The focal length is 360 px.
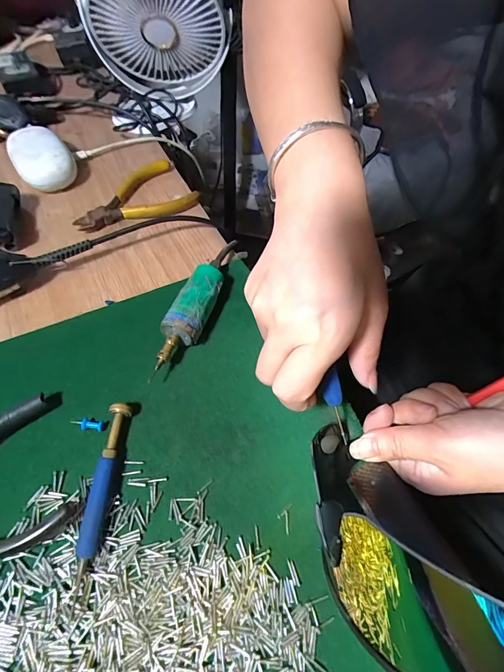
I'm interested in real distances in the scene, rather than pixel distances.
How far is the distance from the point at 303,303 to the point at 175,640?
0.182 meters

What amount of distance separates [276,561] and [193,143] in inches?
19.67

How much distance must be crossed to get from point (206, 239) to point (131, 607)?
288mm

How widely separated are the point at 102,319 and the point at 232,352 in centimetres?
11.1

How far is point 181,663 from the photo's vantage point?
17.6 cm

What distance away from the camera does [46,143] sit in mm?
370

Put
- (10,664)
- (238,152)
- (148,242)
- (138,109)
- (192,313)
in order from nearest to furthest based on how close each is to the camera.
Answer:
(10,664) → (192,313) → (148,242) → (138,109) → (238,152)

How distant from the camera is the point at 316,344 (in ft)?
0.590

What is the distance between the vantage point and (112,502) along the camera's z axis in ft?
0.707

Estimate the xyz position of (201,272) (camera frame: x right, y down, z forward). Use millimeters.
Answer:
(-40, -50, 285)

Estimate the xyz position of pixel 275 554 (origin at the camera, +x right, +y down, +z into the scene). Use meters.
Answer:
(0.013, 0.125, 0.205)

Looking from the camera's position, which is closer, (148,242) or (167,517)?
(167,517)

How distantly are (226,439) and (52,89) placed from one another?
0.565 meters

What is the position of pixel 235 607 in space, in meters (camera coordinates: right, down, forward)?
(-0.009, 0.143, 0.189)

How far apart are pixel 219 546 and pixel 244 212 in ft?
4.376

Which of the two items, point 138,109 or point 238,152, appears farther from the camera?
point 238,152

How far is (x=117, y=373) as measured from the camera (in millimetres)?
264

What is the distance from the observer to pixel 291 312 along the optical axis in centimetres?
18.2

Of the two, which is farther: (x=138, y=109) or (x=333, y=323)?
(x=138, y=109)

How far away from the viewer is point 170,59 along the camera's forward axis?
1.482 feet

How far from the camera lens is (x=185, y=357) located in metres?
0.270

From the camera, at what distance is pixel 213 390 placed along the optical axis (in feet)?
0.848

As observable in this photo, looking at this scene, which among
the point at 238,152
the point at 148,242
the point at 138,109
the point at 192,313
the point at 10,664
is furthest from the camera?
the point at 238,152
